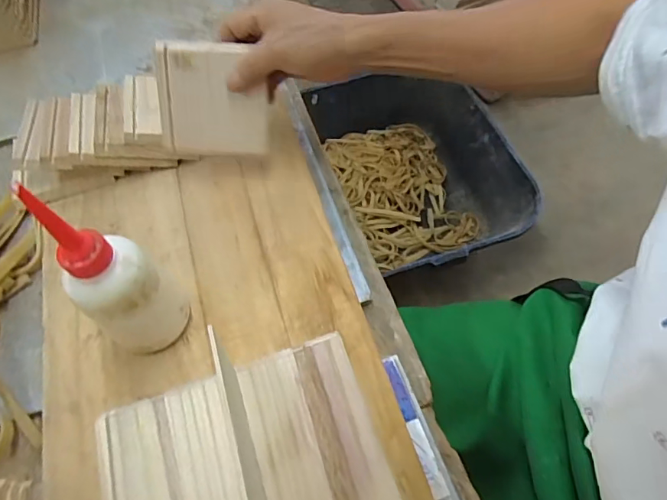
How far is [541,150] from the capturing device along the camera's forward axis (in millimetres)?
1236

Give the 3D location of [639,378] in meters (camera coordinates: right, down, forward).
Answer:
(0.141, 0.059, 0.217)

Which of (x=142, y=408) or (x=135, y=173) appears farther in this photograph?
(x=135, y=173)

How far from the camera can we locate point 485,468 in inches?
15.69

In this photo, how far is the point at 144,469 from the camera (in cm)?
32.3

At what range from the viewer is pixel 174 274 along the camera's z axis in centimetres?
40.9

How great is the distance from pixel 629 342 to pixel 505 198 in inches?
37.80

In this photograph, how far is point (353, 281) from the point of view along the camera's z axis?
0.404 metres

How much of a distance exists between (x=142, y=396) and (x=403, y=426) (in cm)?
19.7

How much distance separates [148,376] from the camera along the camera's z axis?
0.366 metres

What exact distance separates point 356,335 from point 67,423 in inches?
8.86

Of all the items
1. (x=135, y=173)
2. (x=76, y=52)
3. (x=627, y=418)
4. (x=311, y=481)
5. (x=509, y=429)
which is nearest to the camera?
(x=627, y=418)

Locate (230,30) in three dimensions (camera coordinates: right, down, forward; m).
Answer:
(-0.086, -0.184, 0.394)

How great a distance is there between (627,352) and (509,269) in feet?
3.246

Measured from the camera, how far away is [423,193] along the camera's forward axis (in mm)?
1231

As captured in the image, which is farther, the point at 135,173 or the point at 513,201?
the point at 513,201

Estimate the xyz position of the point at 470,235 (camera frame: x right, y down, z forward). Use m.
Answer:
(0.340, -0.037, 1.175)

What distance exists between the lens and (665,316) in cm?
20.6

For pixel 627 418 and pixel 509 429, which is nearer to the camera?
pixel 627 418

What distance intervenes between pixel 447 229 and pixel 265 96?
33.35 inches

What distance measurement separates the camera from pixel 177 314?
14.45 inches

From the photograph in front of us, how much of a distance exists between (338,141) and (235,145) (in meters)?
0.887

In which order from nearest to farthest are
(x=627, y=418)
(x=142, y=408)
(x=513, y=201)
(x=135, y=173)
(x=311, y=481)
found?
(x=627, y=418)
(x=311, y=481)
(x=142, y=408)
(x=135, y=173)
(x=513, y=201)
